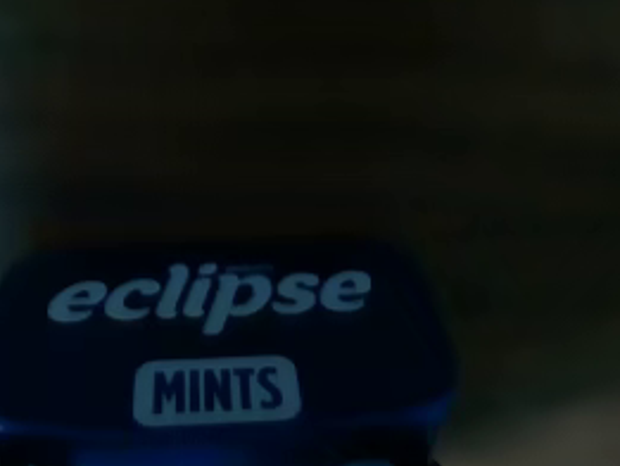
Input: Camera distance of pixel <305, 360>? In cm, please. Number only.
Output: 6.5
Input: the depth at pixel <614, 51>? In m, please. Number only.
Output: 0.070
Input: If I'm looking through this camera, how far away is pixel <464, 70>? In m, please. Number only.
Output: 0.069
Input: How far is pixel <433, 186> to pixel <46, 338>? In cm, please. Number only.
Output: 3.9
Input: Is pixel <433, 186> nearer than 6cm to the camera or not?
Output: no
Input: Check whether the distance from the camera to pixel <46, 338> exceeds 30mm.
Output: yes
